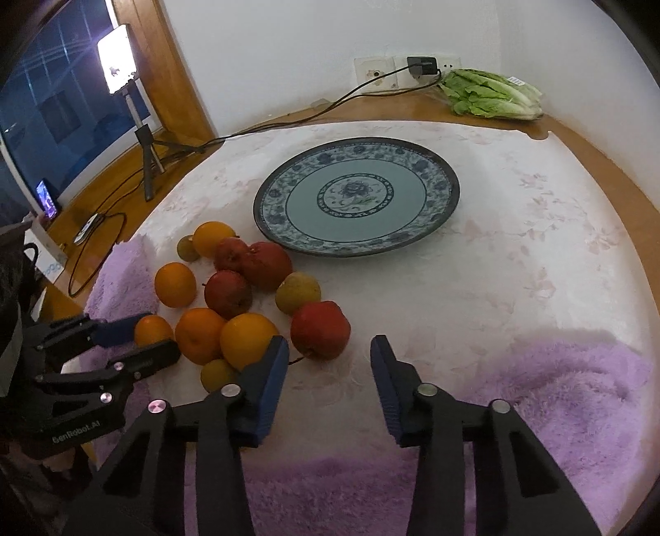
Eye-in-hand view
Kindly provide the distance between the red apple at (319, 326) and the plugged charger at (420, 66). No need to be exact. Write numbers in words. Fifty-three centimetres
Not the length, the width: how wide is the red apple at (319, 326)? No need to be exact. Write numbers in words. Three centimetres
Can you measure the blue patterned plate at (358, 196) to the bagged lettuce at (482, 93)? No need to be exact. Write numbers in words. Thirty-five centimetres
